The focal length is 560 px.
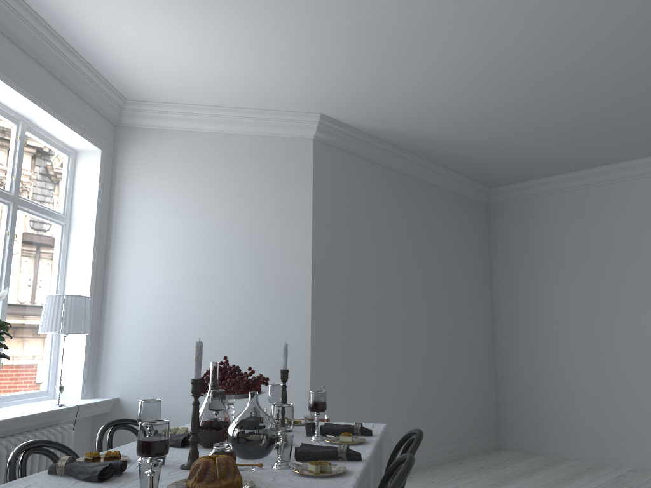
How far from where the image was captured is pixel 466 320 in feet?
22.7

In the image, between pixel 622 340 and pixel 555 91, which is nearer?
pixel 555 91

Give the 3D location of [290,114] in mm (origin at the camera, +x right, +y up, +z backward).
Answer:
(-319, 1170, -5100)

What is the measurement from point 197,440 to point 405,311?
13.9 ft

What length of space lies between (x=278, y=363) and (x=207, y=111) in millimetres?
2295

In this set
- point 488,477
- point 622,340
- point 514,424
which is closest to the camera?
point 488,477

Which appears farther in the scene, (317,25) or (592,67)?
(592,67)

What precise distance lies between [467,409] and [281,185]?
3.60 meters

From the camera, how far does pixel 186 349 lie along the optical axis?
15.5 ft

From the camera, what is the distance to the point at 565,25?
3.71m

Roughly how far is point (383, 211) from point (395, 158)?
0.62 m

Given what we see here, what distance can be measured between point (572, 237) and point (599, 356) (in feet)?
4.67

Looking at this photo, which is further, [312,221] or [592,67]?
[312,221]

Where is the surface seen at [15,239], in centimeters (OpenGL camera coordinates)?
(-222, 3, -404)

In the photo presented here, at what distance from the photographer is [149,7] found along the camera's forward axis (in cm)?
354

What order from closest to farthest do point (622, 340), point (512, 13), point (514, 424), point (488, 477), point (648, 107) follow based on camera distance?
point (512, 13)
point (648, 107)
point (488, 477)
point (622, 340)
point (514, 424)

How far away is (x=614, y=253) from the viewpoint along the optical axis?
6.49 meters

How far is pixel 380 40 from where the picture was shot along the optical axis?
3.91 meters

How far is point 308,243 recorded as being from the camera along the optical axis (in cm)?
506

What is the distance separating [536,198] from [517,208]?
28 cm

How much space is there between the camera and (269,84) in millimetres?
4571

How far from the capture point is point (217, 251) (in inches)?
194

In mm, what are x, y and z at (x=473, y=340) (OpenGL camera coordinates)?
(1825, -1197, -6963)
